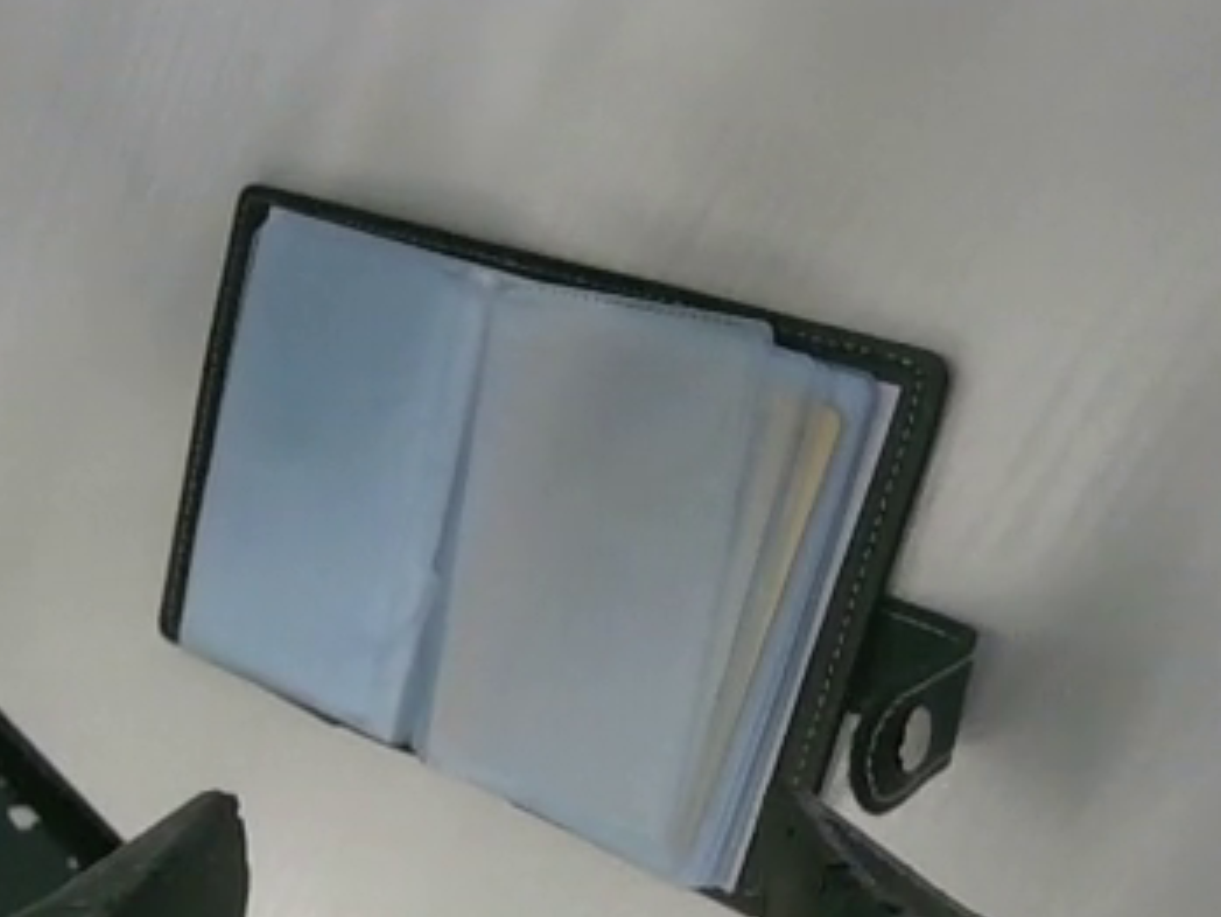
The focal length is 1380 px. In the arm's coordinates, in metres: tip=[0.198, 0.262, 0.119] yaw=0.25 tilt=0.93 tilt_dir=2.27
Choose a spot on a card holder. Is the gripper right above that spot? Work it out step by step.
Card holder: pixel (876, 684)
Where the gripper would land: (808, 720)
Gap right in the image ≈ 0.011 m
Gap up in the image ≈ 0.006 m
Image right, in the arm's axes = (cos(yaw), sin(yaw)) = (cos(0.25), sin(0.25)) = (0.969, 0.247)
Image up, in the arm's axes = (-sin(yaw), cos(yaw)) = (-0.247, 0.969)
Move = gap right · image right + gap up · image up = 0.011 · (0.969, 0.247) + 0.006 · (-0.247, 0.969) = (0.009, 0.009) m
Target = tip + move = (0.198, 0.262) + (0.009, 0.009) = (0.207, 0.271) m
Distance to move = √(0.009² + 0.009²) = 0.013 m
Lined up (within 0.02 m)? 0.013 < 0.02, so yes
